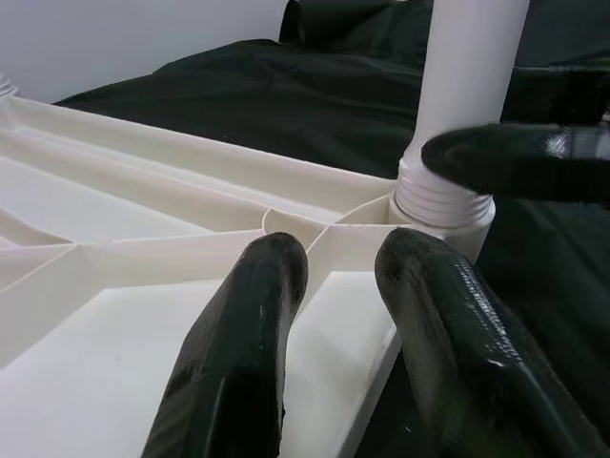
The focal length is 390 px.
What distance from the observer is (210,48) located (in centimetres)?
59.5

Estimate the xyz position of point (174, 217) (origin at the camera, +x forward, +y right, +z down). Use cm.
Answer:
(23.3, -8.2, -0.6)

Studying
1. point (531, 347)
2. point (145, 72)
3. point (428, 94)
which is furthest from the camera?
point (145, 72)

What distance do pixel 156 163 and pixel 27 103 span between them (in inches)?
6.67

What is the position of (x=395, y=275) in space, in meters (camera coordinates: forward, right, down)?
(0.086, 0.019, 0.011)

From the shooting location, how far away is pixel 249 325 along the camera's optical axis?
0.201 feet

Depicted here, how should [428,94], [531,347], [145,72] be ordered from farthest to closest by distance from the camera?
[145,72], [428,94], [531,347]

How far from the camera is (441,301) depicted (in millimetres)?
64

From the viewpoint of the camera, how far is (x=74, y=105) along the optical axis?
43.6 centimetres

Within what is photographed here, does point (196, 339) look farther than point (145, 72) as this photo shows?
No

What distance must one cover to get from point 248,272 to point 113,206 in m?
0.219

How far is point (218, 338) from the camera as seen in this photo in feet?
0.197

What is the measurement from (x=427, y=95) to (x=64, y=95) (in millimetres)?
489

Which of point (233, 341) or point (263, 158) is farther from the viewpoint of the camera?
point (263, 158)

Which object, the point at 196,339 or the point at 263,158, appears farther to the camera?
the point at 263,158

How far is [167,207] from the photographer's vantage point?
0.238 meters

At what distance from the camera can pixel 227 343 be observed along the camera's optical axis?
59mm

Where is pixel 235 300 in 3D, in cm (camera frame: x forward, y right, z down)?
(6.6, -1.3, 1.2)

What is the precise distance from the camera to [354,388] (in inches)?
4.79

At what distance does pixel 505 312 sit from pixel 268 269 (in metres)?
0.042

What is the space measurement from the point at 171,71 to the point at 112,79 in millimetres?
77

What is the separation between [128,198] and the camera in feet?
0.852
